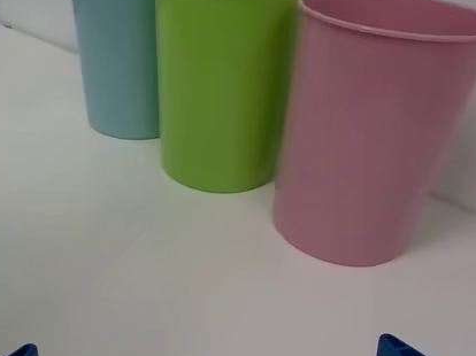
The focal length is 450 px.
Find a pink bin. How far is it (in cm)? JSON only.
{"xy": [374, 102], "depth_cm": 34.2}
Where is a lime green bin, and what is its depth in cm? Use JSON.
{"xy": [224, 54], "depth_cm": 42.9}
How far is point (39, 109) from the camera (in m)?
0.700
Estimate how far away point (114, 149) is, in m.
0.613
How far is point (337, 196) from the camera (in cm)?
40.5
